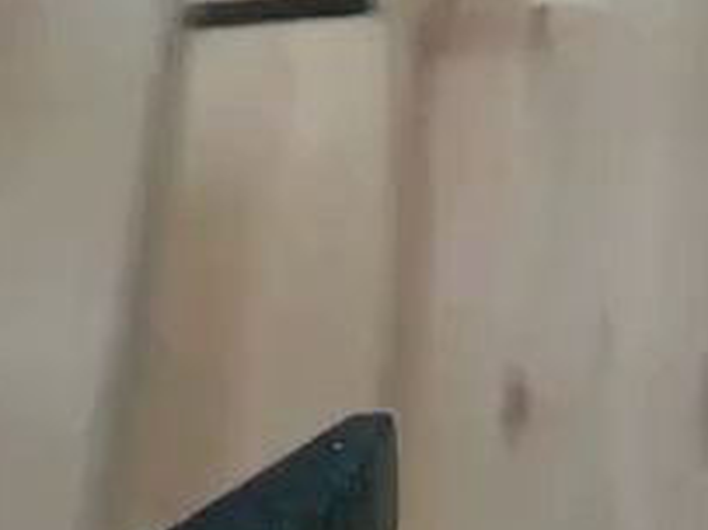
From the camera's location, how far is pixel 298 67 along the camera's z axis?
1.451 ft

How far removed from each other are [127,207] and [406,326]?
14.9 cm

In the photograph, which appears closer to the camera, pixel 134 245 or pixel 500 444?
pixel 134 245

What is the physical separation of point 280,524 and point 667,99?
0.341 m

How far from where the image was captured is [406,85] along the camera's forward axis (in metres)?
0.426

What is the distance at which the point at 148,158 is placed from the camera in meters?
0.267

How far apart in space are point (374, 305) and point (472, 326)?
36 mm

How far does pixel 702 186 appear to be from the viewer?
0.377m

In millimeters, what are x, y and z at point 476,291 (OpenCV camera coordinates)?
(43, 9, 389)

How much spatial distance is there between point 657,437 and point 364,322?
0.109 m

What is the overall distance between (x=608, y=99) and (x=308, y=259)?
12.2cm

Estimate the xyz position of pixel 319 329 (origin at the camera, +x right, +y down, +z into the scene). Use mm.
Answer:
(-10, 22, 401)

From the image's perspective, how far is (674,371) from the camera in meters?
0.358

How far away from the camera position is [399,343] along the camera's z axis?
390mm

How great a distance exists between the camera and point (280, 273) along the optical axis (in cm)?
41.4

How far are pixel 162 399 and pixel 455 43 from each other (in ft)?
0.548

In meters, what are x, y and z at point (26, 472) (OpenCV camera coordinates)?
(-0.066, 0.043, 0.248)

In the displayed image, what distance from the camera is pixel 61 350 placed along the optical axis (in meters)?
0.256

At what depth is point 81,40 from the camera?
28.4 cm
